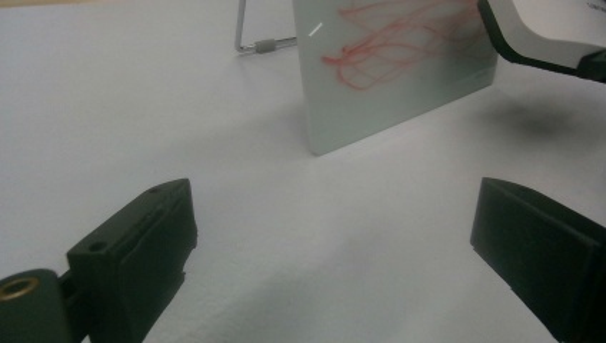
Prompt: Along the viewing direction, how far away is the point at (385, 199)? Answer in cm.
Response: About 18.4 cm.

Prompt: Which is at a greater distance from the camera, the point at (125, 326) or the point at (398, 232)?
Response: The point at (398, 232).

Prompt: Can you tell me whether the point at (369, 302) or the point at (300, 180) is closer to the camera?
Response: The point at (369, 302).

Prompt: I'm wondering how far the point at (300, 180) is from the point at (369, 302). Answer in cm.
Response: About 7.8 cm.

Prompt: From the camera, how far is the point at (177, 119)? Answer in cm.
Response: About 21.7 cm.

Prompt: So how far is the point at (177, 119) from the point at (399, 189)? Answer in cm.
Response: About 15.6 cm.

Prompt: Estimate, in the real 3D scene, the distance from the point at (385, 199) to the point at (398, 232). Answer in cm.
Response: About 2.3 cm.

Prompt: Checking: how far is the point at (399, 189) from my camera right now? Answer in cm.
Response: About 19.0 cm.

